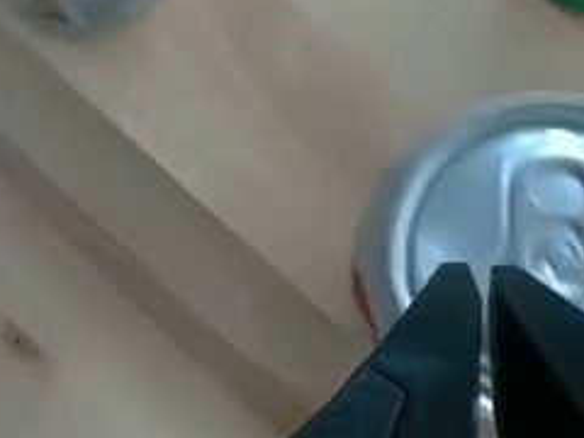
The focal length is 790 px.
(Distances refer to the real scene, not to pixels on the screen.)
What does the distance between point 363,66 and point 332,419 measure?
0.205 meters

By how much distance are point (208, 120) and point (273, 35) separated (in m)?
0.036

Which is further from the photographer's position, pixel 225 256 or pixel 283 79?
pixel 225 256

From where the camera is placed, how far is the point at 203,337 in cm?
29.2

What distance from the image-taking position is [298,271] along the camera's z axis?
0.812ft

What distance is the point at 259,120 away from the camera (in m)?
0.259

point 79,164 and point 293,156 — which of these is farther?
point 79,164

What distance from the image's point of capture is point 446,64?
0.838 feet

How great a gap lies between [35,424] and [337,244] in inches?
4.95

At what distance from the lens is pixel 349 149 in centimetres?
25.3

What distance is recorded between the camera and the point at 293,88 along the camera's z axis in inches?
10.21

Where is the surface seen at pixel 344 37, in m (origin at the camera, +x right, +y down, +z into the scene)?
(0.018, -0.060, 0.261)

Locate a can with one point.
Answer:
(573,237)

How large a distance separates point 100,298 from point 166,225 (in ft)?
0.112

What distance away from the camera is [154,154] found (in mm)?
260

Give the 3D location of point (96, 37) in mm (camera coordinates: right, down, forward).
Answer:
(-63, -60, 269)

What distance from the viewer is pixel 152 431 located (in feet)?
0.941

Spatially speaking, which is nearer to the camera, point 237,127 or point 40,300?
point 237,127
